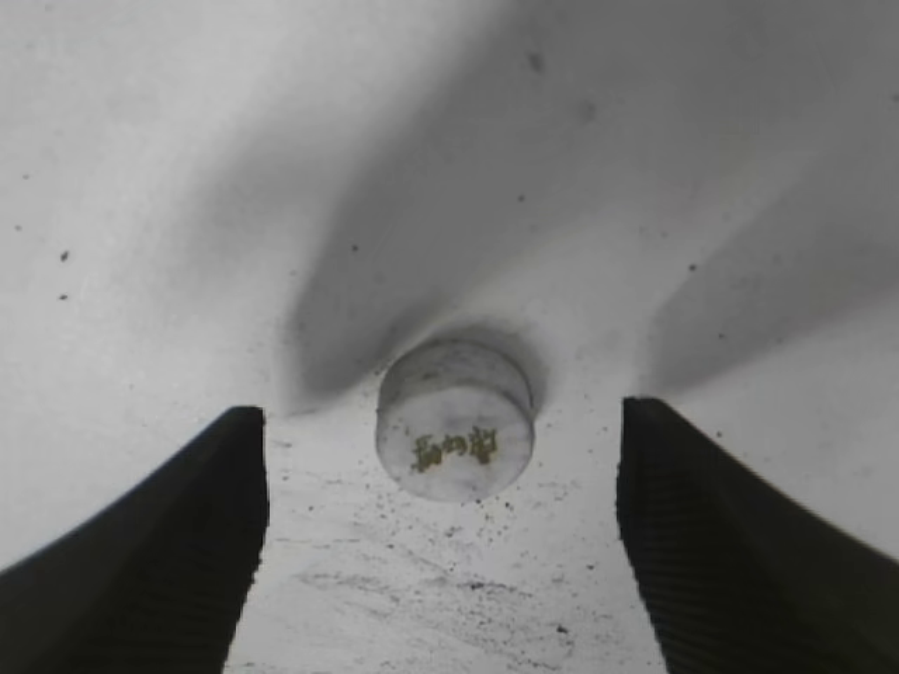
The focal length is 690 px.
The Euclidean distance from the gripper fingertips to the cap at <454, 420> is 7 millimetres.
